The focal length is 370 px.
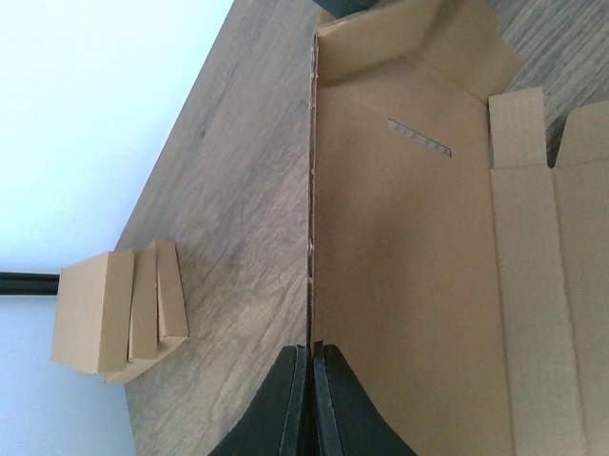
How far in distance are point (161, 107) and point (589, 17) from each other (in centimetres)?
54.3

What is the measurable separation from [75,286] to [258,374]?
0.970ft

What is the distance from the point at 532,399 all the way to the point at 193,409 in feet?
1.206

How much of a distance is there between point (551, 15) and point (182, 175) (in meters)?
0.449

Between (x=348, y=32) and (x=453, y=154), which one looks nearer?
(x=348, y=32)

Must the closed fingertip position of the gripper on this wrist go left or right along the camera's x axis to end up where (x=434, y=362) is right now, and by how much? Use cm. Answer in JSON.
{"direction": "right", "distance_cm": 4.9}

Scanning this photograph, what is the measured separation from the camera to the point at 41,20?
1.435 feet

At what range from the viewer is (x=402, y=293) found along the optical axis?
0.141 metres

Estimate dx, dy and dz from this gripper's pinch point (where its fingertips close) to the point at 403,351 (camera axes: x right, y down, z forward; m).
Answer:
(0.034, 0.009, 0.041)

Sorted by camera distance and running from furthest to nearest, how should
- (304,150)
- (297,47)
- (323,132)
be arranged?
(297,47), (304,150), (323,132)

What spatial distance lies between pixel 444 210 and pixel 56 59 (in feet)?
1.742

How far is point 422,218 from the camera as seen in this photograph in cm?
15.7

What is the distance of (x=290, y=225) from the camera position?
1.145 feet

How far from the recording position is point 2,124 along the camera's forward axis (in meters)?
0.491

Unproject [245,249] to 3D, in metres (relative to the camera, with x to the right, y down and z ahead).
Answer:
(-0.066, 0.019, 0.393)

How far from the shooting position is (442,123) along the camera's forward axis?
0.178 metres

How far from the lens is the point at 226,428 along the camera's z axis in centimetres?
37.6

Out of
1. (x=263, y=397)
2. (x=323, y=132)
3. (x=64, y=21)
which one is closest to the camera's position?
(x=263, y=397)

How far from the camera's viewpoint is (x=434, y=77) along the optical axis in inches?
6.95

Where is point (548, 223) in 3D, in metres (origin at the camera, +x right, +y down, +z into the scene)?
(0.118, -0.004, 0.182)

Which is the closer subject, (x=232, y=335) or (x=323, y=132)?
(x=323, y=132)

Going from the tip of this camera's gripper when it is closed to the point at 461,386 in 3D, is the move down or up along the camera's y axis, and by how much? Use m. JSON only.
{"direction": "down", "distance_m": 0.030}

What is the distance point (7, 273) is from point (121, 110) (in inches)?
14.40

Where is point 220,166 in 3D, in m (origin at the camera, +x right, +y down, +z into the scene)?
(-0.108, -0.079, 0.456)

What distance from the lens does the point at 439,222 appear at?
165 mm

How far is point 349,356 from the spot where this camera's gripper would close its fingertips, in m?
0.028

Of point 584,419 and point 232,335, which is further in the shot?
point 232,335
